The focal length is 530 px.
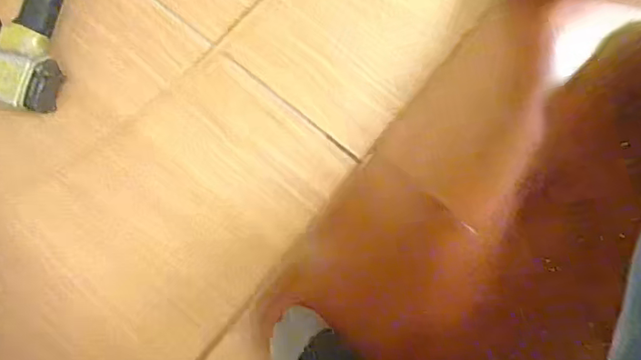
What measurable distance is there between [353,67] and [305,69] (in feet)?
0.167

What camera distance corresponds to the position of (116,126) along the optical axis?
1.913 feet

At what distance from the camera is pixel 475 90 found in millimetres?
597

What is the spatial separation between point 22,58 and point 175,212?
9.38 inches

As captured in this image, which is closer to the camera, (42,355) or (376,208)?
(376,208)

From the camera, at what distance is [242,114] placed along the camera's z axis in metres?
0.584

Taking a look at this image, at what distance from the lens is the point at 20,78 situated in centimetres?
52.4

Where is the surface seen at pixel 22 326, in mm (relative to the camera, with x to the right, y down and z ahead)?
(-389, 194, 661)

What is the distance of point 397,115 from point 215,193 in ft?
0.713

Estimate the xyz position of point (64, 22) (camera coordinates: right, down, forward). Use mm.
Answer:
(-288, -177, 556)

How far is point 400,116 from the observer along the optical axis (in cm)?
59.6

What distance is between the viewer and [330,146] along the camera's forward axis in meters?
0.589

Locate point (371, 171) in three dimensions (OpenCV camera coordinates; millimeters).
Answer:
(53, -10, 593)

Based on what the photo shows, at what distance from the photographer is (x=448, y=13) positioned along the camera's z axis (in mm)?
583

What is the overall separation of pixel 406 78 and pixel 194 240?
0.293m

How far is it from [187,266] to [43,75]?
0.864 ft

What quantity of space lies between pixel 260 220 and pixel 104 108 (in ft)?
0.723

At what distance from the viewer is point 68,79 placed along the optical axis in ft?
1.868

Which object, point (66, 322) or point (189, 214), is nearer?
point (189, 214)

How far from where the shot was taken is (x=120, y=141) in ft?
1.913

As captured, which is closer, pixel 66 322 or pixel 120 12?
pixel 120 12
